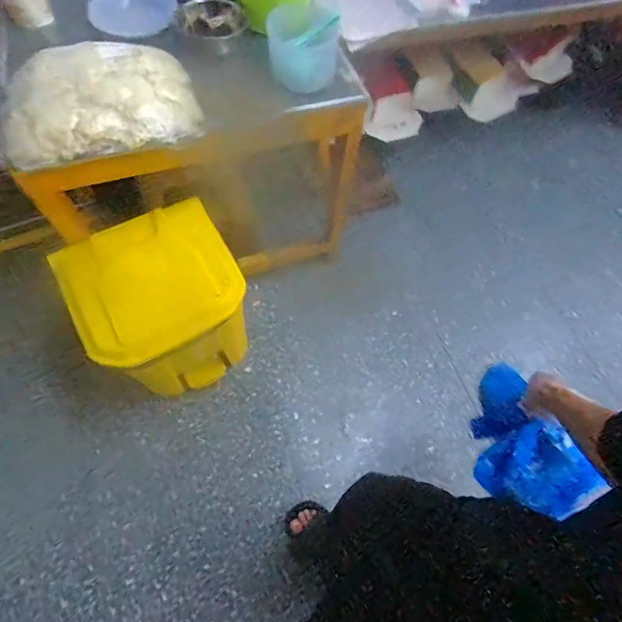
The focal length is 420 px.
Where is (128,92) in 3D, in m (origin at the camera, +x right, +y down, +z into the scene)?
(-0.373, -0.448, 0.831)

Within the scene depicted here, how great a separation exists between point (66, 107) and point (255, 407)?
1046mm

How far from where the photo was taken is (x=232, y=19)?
1001 mm

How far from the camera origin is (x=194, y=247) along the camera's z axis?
1122 millimetres

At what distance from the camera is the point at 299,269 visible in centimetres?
158.2

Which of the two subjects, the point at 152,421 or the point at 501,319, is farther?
the point at 152,421

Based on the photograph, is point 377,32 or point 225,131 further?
point 377,32

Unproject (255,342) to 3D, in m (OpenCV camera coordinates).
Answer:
(-0.197, 0.105, 1.565)

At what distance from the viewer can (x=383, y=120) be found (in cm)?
194.9

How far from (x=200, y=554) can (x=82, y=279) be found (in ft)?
2.831

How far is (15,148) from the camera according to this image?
824mm

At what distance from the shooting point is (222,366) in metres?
1.505

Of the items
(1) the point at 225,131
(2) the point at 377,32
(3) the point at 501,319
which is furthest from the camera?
(2) the point at 377,32

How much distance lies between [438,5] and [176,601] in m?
2.024

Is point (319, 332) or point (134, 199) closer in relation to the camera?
point (134, 199)

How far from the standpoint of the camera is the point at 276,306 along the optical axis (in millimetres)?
1612

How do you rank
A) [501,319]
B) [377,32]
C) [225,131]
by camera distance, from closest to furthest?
[501,319], [225,131], [377,32]

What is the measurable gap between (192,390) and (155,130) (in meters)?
0.907

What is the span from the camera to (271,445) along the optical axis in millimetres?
1475

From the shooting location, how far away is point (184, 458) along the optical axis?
1.435 meters

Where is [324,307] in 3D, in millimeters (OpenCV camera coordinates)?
(51, -18, 1553)

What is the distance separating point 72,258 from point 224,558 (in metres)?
0.956

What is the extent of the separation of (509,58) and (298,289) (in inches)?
57.57
